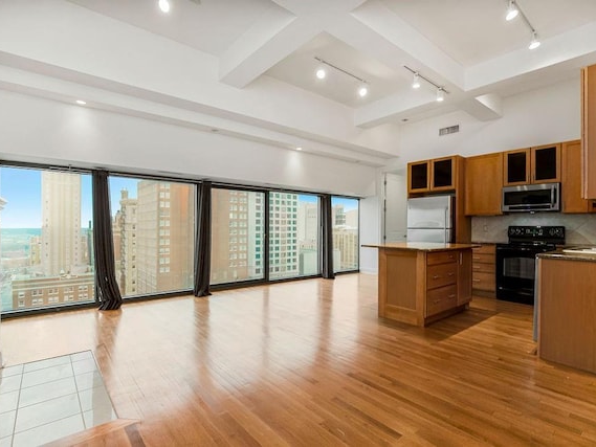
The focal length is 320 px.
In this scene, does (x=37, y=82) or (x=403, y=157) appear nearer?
(x=37, y=82)

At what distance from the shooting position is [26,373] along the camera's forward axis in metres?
2.55

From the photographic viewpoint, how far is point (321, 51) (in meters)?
4.16

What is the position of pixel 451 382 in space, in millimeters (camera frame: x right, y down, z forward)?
(1140, 1180, 2346)

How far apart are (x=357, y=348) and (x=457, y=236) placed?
364 cm

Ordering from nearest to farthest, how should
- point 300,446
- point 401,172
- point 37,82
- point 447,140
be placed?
1. point 300,446
2. point 37,82
3. point 447,140
4. point 401,172

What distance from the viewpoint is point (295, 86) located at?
5.22 metres

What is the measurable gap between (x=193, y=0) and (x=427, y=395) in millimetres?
3576

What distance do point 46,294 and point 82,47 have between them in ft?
10.4

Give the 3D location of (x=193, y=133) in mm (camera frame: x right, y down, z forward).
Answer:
(-1608, -1380, 4823)

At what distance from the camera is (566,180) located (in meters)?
4.71

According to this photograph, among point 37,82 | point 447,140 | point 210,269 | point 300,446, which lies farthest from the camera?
point 447,140

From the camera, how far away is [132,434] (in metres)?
1.76

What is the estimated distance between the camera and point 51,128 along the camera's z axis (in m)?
3.71

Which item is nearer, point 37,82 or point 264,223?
point 37,82

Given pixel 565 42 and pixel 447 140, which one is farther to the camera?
pixel 447 140

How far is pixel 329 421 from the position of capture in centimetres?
188

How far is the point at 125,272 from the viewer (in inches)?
190

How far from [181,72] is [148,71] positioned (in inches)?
16.1

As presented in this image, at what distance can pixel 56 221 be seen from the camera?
4296mm

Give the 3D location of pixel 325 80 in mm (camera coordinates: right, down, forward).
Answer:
(425, -2247, 4946)

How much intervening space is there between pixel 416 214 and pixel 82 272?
227 inches

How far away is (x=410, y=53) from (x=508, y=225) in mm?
3688
